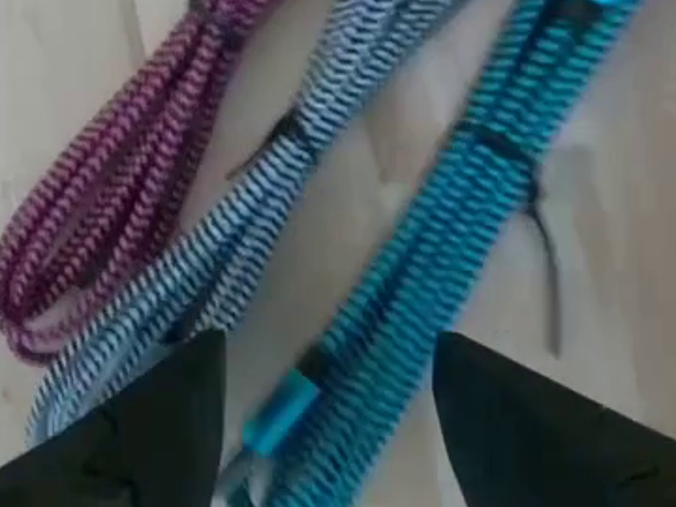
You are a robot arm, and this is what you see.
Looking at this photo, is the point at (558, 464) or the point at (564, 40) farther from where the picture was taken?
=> the point at (564, 40)
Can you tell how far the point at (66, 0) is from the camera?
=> 12.9 cm
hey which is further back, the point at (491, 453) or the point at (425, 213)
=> the point at (425, 213)
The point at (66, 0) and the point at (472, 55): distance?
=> 8.9 cm
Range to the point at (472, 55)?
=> 12.9 cm
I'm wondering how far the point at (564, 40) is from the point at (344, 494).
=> 9.7 cm
